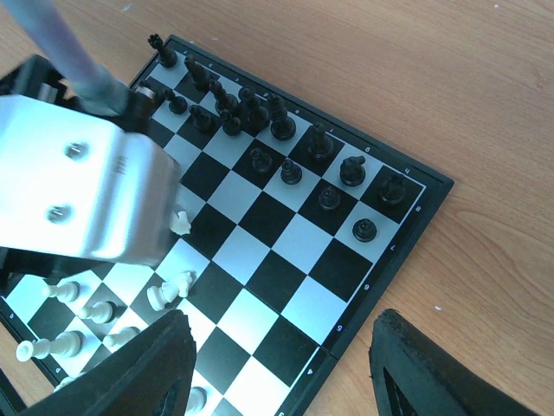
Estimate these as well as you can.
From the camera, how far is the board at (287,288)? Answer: approximately 23.1 centimeters
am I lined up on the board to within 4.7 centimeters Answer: no
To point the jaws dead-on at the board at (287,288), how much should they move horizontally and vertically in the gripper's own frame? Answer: right by 0.4 centimeters, then down by 7.8 centimeters
